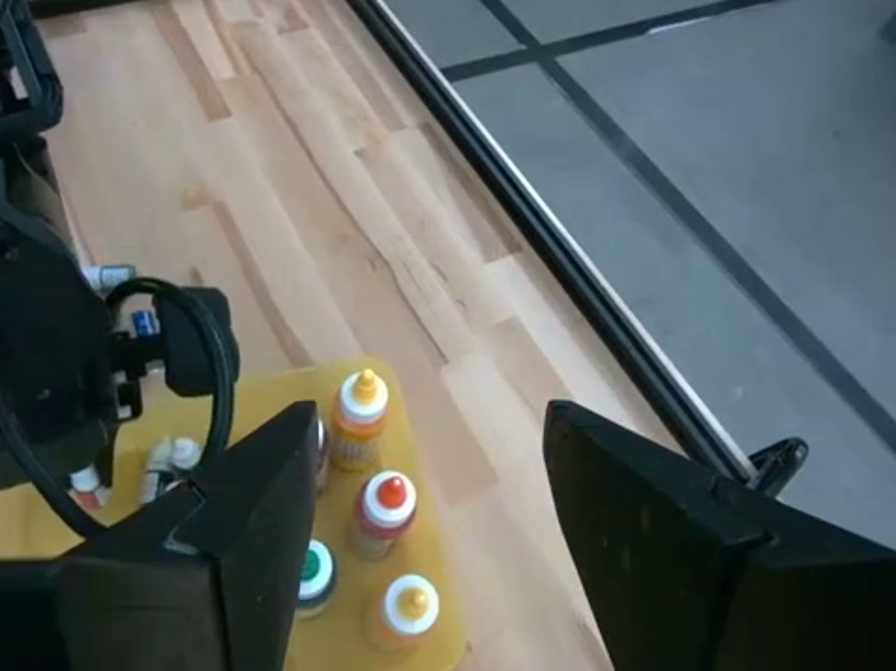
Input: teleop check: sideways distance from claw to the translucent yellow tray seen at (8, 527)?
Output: Left: 249 mm.
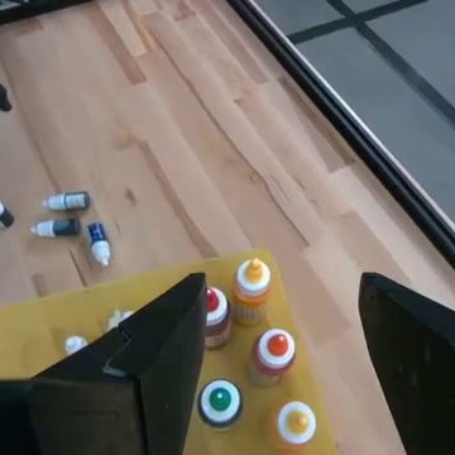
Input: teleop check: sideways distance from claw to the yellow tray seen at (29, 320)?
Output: Left: 210 mm.
